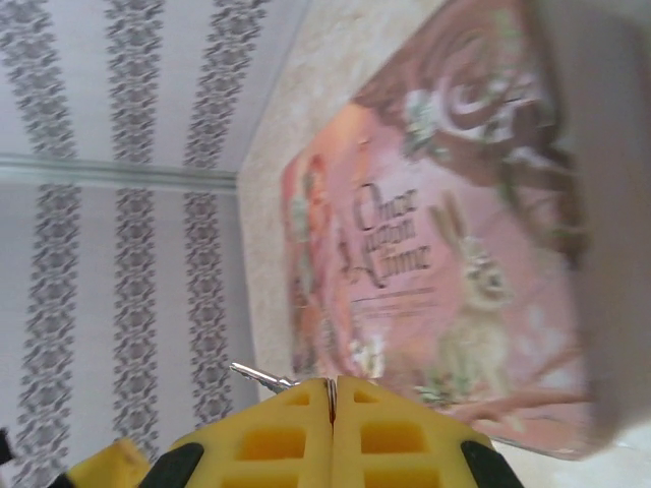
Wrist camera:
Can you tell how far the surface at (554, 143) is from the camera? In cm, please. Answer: It's about 13.0 cm away.
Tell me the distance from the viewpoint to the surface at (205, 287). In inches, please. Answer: 32.8 in.
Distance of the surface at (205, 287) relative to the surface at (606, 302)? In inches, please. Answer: roughly 31.0 in
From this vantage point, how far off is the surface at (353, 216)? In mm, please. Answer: Looks like 240 mm.
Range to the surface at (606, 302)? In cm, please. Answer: It's roughly 12.5 cm from the lens.
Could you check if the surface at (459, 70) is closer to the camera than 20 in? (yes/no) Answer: Yes
